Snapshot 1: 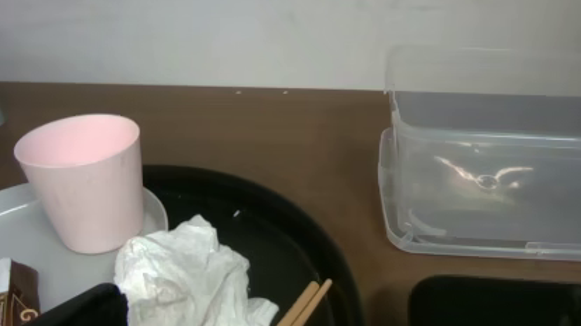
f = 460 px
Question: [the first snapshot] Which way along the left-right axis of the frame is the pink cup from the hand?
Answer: left

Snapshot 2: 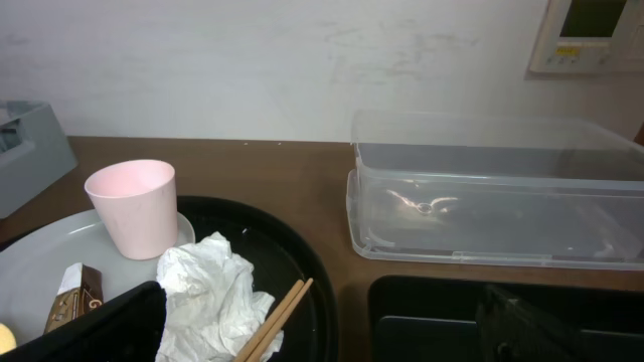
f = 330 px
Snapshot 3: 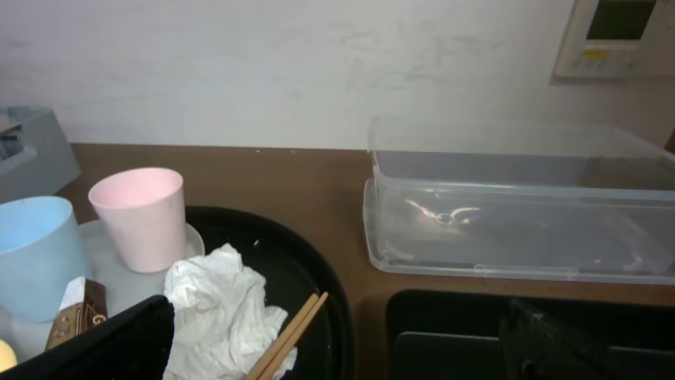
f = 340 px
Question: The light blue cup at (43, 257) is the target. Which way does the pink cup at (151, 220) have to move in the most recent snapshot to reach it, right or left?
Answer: left

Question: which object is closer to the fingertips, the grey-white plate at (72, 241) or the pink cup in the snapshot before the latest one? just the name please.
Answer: pink cup

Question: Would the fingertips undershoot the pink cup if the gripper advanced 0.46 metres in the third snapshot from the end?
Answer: No.

